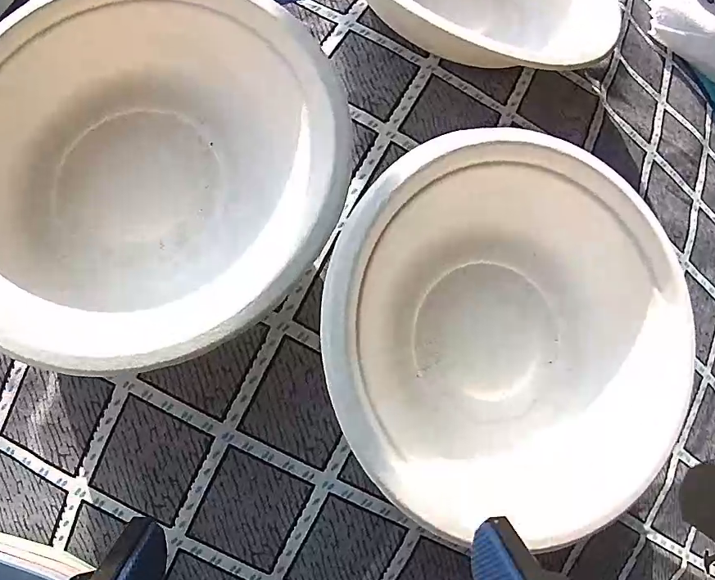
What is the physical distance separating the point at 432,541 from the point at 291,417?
78 millimetres

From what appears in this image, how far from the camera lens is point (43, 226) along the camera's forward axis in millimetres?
157

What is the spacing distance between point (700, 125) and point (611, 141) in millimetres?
100

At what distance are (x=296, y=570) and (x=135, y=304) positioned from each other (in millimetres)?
117

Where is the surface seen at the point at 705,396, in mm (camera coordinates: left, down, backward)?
(-201, 50, -237)

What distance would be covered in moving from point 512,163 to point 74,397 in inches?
7.10

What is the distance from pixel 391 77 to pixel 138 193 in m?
0.12

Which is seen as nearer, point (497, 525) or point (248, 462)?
point (497, 525)

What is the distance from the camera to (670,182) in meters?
0.25

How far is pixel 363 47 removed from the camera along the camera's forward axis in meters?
0.21

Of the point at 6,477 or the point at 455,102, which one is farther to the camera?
the point at 455,102

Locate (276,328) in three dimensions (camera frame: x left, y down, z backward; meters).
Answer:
(0.030, 0.014, -0.185)

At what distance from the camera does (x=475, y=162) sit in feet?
0.57

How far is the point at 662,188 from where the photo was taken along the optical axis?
24.9 centimetres

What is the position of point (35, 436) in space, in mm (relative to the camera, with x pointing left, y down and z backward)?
(120, 50, -156)

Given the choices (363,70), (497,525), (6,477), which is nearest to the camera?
(497,525)

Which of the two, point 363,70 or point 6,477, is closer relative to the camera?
point 6,477

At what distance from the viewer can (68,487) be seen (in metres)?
0.16

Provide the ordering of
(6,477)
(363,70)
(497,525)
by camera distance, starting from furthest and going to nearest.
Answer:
1. (363,70)
2. (6,477)
3. (497,525)

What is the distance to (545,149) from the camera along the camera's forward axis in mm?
177

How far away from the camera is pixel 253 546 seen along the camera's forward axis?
0.562 ft

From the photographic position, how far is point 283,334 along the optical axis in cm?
18.6

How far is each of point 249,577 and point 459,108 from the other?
0.22 m
